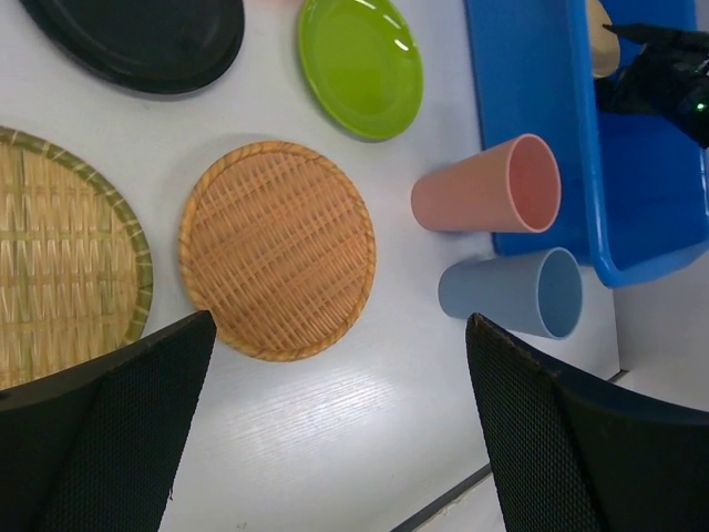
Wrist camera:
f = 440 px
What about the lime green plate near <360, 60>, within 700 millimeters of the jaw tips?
Yes

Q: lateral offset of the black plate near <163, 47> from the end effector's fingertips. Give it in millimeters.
Left 134 millimeters

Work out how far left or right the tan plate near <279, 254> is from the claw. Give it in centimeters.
Left 5.7 centimeters

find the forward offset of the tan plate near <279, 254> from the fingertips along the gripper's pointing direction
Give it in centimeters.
Approximately 15.7 centimeters

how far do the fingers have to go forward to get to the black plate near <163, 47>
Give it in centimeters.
Approximately 23.9 centimeters

